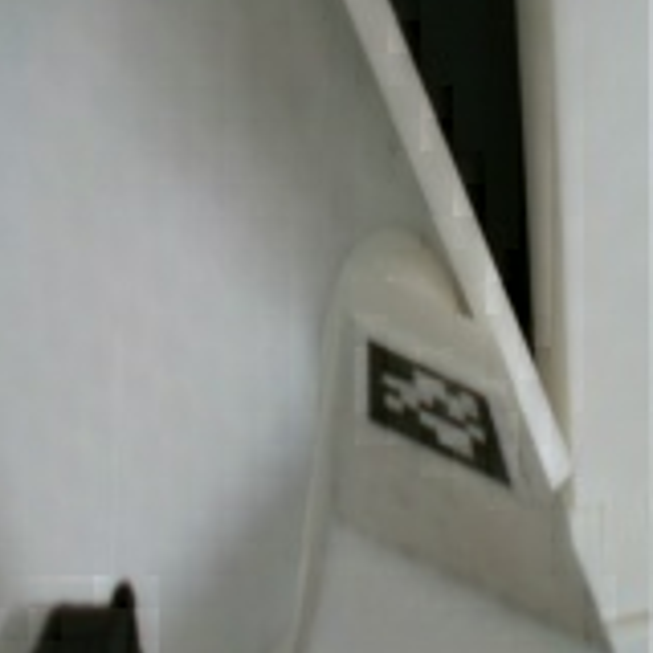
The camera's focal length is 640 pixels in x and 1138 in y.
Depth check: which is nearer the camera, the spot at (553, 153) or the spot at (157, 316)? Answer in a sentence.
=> When the spot at (553, 153) and the spot at (157, 316) are compared by distance to the camera, the closer is the spot at (553, 153).
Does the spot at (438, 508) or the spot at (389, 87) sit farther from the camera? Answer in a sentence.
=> Of the spot at (438, 508) and the spot at (389, 87), the more remote from the camera is the spot at (389, 87).
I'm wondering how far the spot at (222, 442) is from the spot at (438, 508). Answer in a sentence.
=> The spot at (222, 442) lies at a distance from the spot at (438, 508) of about 9.4 cm.
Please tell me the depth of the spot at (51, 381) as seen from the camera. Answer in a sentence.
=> Looking through the camera, the spot at (51, 381) is about 16.1 cm away.
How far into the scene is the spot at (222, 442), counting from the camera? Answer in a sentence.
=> The spot at (222, 442) appears at a camera distance of 16.1 cm.
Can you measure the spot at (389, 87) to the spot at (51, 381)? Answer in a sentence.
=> The distance of the spot at (389, 87) from the spot at (51, 381) is about 9.4 cm.
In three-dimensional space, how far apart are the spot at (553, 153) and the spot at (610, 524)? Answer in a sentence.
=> The spot at (610, 524) lies at a distance from the spot at (553, 153) of about 4.6 cm.
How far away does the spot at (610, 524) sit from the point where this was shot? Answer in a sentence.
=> From the viewpoint of this photo, the spot at (610, 524) is 13.2 cm away.
